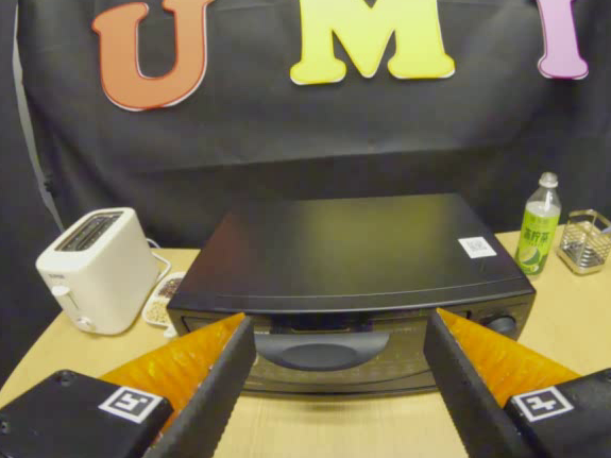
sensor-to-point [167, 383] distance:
9 centimeters
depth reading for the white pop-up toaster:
43 centimeters
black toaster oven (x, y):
[350, 265]
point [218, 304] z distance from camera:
28 centimeters
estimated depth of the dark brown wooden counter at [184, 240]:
No dark brown wooden counter visible
